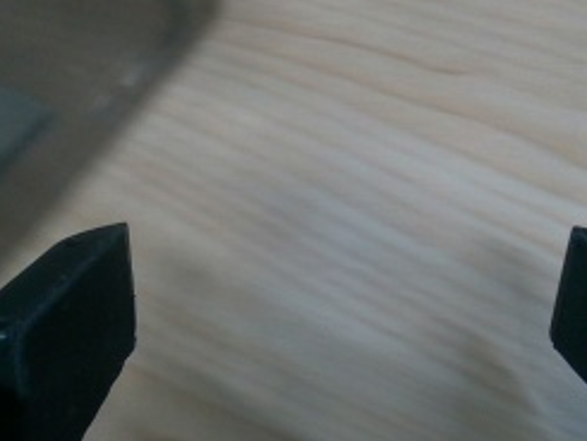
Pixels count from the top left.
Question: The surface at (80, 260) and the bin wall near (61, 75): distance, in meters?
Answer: 0.113 m.

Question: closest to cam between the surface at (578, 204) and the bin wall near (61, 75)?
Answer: The surface at (578, 204).

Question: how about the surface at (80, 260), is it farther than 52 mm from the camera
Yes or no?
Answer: Yes.

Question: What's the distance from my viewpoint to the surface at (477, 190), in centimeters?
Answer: 13.4 cm.

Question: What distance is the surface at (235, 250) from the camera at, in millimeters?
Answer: 130 mm.

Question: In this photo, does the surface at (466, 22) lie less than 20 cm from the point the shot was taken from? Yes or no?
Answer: Yes.

